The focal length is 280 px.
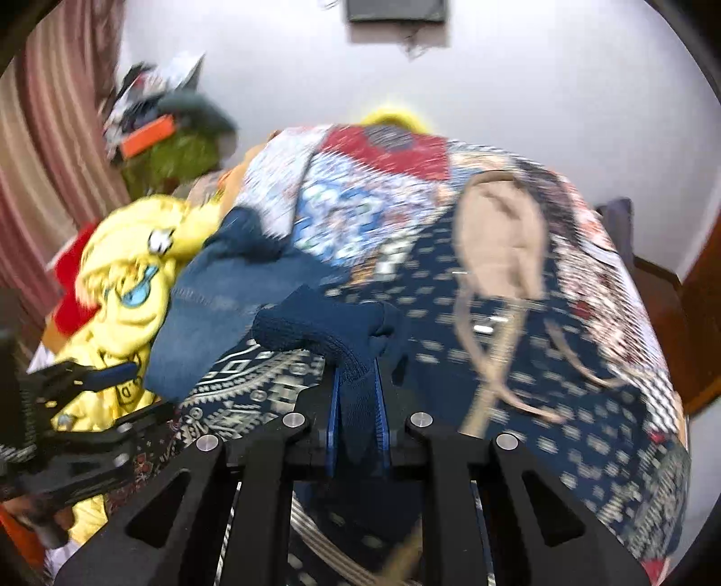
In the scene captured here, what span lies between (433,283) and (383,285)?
0.053 metres

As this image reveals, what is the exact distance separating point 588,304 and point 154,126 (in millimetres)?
1499

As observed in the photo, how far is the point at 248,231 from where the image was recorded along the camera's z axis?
0.351m

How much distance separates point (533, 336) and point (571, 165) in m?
1.260

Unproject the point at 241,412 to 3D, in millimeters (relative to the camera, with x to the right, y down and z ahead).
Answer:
(-93, 97, 208)

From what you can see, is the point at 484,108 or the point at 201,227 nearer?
the point at 201,227

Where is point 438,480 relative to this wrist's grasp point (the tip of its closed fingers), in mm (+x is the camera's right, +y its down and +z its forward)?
(20, 7, -75)

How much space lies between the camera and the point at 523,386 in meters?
0.178

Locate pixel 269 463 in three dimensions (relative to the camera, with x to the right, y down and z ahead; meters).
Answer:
(-0.021, 0.043, 0.060)

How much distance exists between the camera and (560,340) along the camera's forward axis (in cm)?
19.0

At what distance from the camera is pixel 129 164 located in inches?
35.31

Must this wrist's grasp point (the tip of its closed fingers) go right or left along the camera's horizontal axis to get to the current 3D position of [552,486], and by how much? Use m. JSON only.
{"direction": "right", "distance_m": 0.050}

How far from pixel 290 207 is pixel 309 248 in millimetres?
72

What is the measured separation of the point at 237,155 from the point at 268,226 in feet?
4.147

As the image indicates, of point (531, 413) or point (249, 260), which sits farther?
point (249, 260)

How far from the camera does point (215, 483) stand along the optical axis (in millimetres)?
54

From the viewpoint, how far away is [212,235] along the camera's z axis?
0.358 meters

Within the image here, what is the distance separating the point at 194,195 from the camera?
0.731m

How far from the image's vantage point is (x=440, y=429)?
0.240 feet

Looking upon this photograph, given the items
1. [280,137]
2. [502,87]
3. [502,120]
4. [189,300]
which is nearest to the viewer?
[189,300]

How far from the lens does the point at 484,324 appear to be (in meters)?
0.216

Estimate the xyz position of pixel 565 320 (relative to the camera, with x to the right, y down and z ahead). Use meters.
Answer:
(0.206, 0.022, 0.209)

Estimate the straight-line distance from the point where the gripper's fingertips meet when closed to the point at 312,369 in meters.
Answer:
0.107

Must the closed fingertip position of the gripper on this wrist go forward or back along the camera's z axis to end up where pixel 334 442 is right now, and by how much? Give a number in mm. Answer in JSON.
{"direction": "back", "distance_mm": 56}

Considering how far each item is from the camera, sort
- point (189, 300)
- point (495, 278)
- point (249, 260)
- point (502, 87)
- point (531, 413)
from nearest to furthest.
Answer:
point (531, 413) < point (495, 278) < point (189, 300) < point (249, 260) < point (502, 87)

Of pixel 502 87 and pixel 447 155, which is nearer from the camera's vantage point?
pixel 447 155
